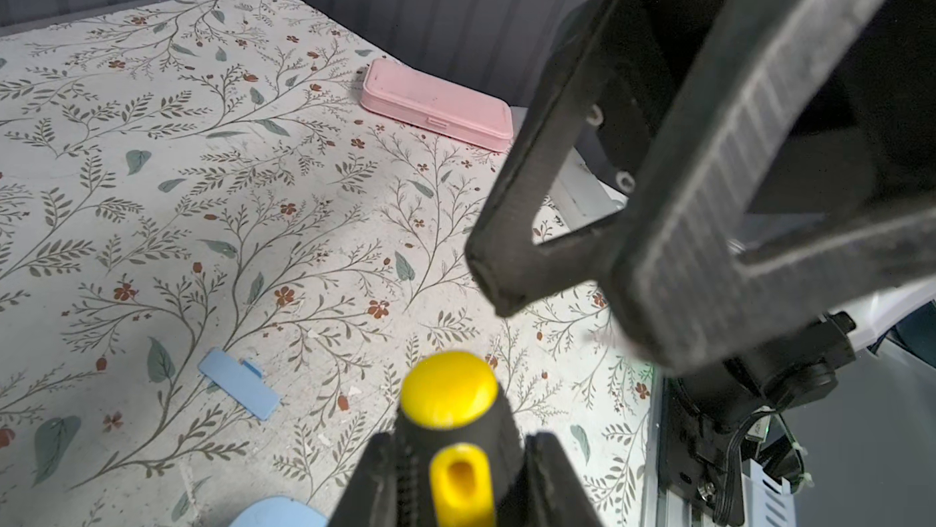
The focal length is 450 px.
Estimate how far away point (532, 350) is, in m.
0.395
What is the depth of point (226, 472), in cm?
26.2
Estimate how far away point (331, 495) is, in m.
0.272
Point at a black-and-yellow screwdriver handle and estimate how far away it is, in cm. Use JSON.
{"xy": [460, 453], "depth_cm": 6.8}
